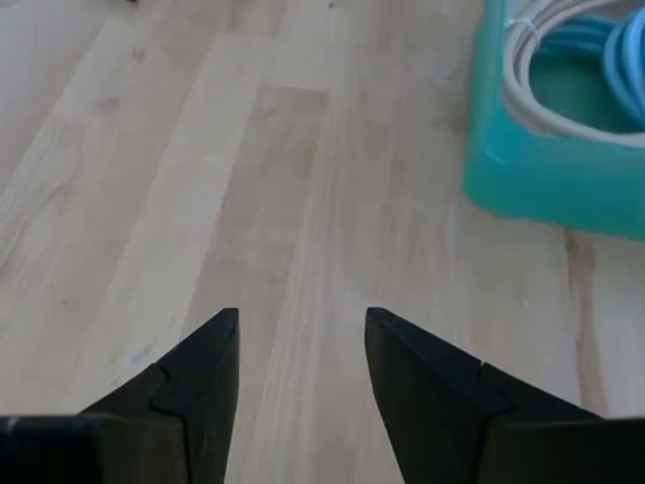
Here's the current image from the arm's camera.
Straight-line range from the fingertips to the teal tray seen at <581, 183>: 17.9 cm.
